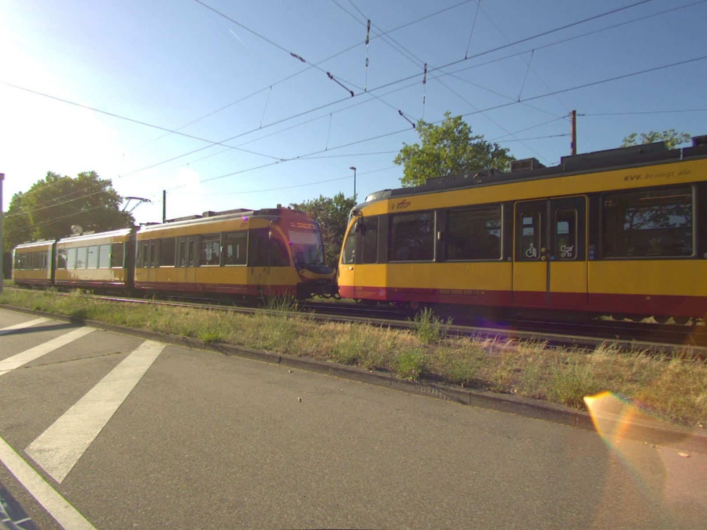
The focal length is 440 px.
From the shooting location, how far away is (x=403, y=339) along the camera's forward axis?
10453 mm

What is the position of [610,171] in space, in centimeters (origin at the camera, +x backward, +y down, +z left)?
(-920, -185, -523)

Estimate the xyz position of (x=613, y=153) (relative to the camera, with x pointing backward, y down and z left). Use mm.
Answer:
(-9501, -2270, -5466)

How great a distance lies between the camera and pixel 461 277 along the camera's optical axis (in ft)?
36.2

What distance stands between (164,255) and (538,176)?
54.0 feet

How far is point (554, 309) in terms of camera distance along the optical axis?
383 inches

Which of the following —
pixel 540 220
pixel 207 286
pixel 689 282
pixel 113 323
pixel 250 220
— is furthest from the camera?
pixel 207 286

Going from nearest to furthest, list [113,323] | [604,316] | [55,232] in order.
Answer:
[604,316] < [113,323] < [55,232]

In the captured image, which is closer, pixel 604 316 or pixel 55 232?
pixel 604 316

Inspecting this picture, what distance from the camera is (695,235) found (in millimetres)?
8312

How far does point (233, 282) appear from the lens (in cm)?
1683

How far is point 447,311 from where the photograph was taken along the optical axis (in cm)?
1151

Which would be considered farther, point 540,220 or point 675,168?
point 540,220

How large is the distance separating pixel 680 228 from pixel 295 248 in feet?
39.0

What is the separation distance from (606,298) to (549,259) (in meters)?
1.33

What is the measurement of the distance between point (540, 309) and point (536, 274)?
2.53ft

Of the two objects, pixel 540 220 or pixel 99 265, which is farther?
pixel 99 265

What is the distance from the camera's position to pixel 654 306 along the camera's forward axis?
8.60 metres

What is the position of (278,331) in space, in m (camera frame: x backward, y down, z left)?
(-8.85, 1.30, 1.53)

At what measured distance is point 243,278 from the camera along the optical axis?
16500 millimetres

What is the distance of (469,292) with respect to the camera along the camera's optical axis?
35.8 ft

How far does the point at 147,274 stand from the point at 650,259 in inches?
797

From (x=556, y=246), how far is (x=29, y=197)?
3466 inches
